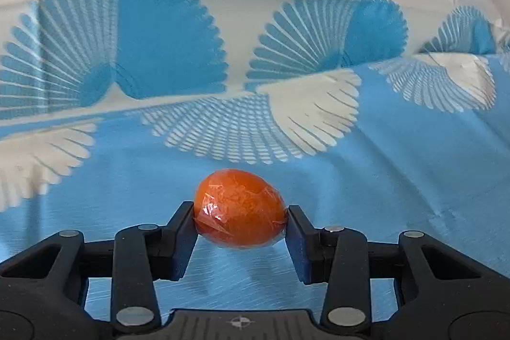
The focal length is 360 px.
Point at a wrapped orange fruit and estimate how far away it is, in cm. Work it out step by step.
Position in the image: (240, 214)
Edges: (193, 209), (287, 209)
Apparent size = 287 − 193 = 94 px
Actual size ≈ 3.6 cm
Depth = focal length × actual size ÷ apparent size = 360 × 3.6 ÷ 94 = 13.8 cm
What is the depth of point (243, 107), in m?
0.38
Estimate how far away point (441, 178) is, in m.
0.30
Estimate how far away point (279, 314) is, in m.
0.06
